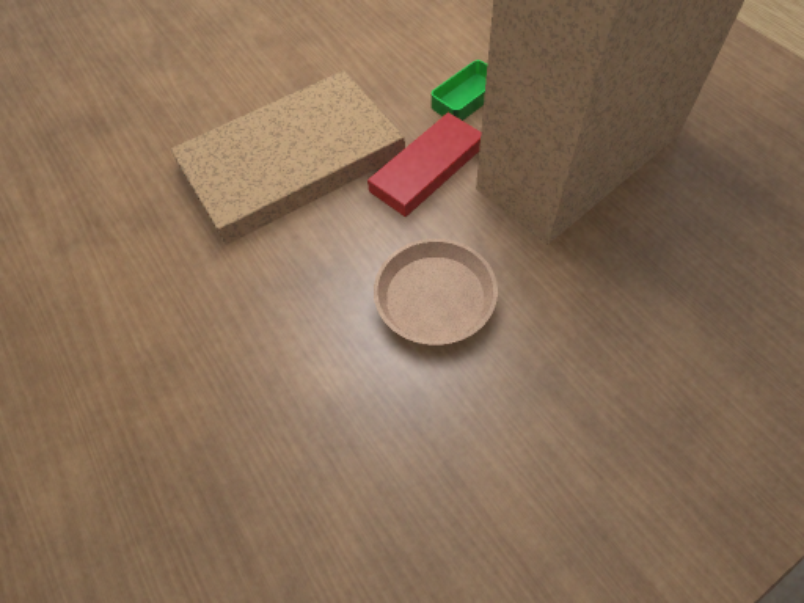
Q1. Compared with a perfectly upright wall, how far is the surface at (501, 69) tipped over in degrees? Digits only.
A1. 0

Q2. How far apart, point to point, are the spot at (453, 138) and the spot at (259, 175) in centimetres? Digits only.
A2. 17.8

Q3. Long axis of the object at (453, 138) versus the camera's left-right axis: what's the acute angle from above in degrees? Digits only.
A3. 47

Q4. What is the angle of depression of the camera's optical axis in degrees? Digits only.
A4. 60

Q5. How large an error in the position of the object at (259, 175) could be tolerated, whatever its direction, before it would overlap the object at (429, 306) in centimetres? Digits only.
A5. 9.8

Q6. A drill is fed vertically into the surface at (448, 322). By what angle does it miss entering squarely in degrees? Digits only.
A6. 0

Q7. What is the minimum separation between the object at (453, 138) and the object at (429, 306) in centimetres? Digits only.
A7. 3.8

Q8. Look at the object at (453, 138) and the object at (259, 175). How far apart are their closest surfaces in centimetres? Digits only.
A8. 0.6

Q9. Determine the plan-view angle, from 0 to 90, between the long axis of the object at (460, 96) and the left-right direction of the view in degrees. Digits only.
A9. 44

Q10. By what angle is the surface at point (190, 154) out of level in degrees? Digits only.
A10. 0

